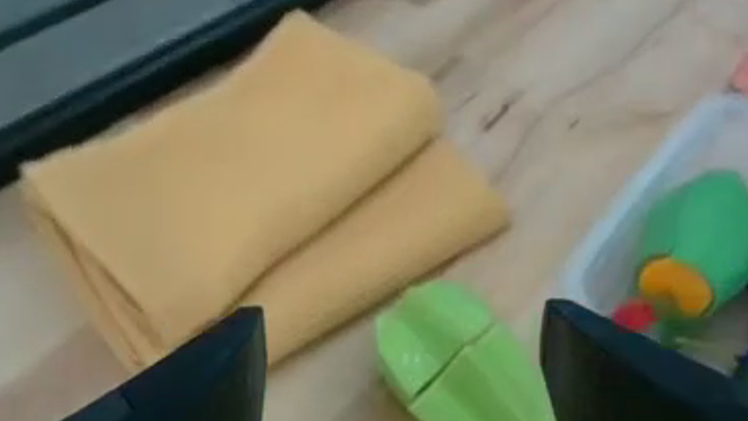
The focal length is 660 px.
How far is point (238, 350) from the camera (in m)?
0.087
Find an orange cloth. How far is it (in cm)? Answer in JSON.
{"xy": [285, 197], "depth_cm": 28.6}
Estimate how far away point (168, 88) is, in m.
0.367
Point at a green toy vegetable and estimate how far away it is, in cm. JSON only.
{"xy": [462, 375], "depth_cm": 23.5}
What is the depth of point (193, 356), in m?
0.084
